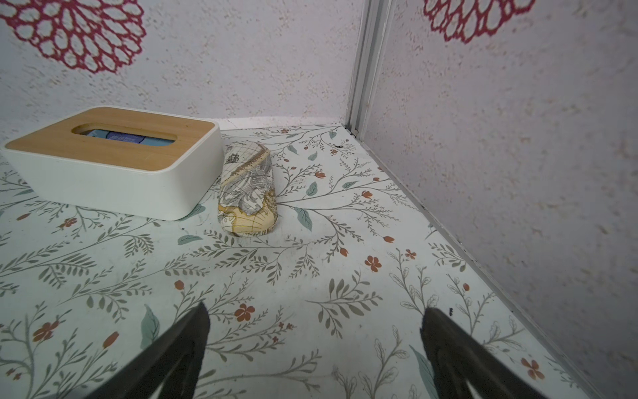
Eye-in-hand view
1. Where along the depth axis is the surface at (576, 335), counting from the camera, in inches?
8.6
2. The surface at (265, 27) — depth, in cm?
38.9
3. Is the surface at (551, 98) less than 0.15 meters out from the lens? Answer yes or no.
No.
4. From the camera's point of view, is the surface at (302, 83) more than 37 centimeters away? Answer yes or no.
Yes.
